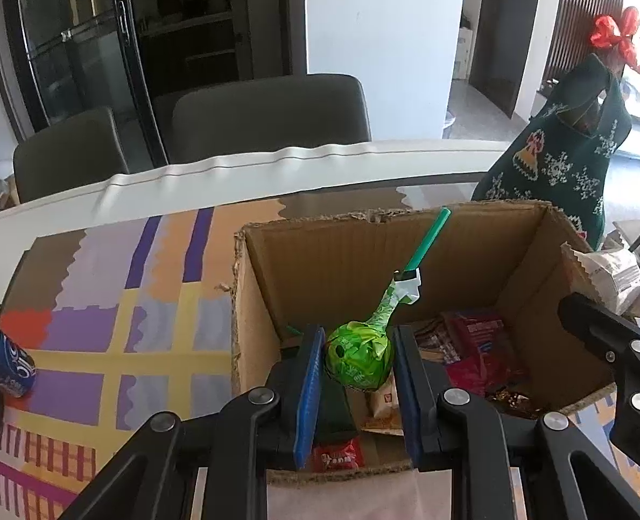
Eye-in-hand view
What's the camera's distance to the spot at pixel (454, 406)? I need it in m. The z-distance from the camera to the spot at pixel (454, 406) is 0.073 meters.
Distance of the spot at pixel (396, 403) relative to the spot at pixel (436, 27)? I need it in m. A string stretched from the spot at pixel (436, 27) to the spot at pixel (396, 403) would measure 1.310 meters.
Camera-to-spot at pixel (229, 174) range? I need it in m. From the lens, the spot at pixel (229, 174) is about 0.517 meters away.
